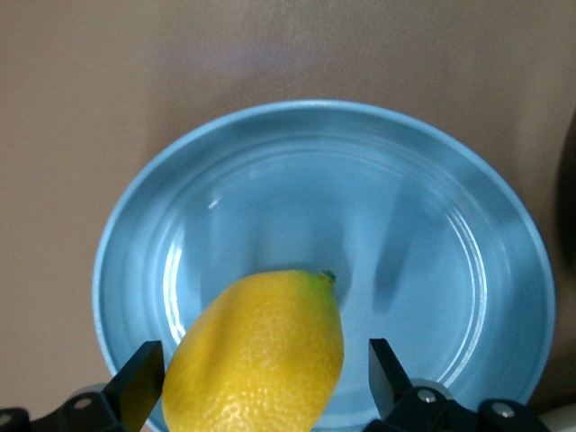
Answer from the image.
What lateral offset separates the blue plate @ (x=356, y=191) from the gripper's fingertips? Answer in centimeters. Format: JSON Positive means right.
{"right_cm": 3.9}
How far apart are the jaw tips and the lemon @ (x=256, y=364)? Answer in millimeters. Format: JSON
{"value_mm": 52}
